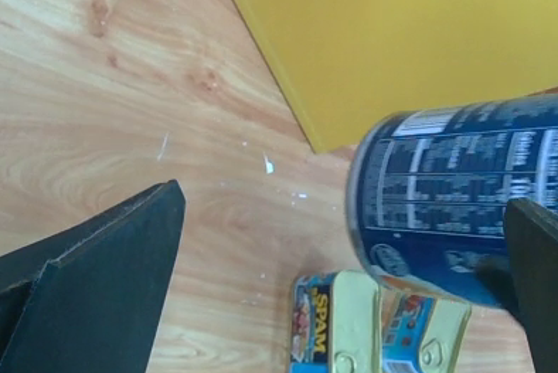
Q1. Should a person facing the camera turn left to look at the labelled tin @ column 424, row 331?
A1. yes

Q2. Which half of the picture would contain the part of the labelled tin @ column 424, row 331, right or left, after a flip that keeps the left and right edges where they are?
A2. right

